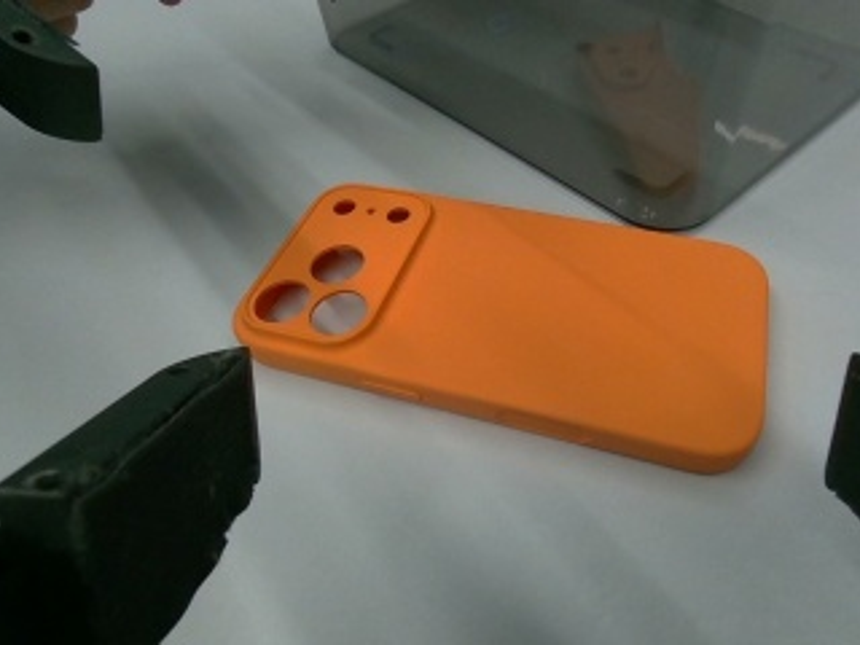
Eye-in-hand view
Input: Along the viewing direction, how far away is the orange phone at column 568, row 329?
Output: Around 163 mm.
